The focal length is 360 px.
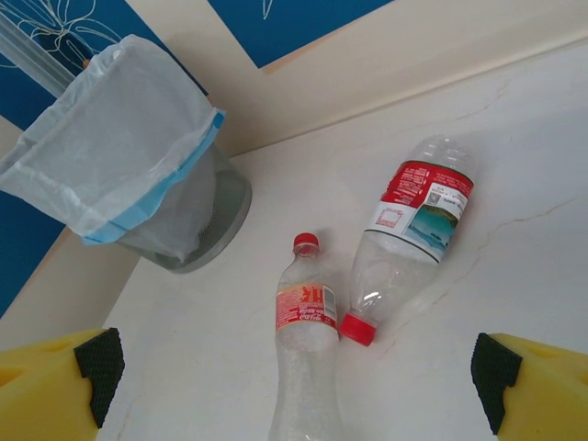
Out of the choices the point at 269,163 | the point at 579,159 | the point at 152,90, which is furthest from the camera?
the point at 269,163

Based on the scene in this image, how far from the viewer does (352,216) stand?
0.45m

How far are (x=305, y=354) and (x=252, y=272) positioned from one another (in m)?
0.20

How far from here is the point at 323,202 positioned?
499 mm

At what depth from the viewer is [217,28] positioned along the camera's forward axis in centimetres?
54.4

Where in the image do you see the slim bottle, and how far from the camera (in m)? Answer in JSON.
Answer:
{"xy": [303, 368], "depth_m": 0.315}

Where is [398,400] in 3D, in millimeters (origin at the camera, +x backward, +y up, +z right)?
(-298, -149, 88)

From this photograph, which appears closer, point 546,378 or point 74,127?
point 546,378

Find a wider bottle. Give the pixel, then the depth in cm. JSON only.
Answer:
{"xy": [415, 216], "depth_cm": 34.0}

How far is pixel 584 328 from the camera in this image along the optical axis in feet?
0.83

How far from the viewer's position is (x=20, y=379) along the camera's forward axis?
6.6 centimetres

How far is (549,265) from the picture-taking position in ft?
0.95

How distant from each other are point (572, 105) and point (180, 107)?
0.44 metres

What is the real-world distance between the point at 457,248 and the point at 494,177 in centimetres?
8.8

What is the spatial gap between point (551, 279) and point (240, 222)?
0.42 m

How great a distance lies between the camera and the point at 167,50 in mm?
605

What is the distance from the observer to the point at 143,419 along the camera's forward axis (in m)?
0.46

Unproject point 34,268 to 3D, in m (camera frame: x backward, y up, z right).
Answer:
(-0.648, -0.087, -0.467)

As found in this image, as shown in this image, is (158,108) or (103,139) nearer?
(103,139)
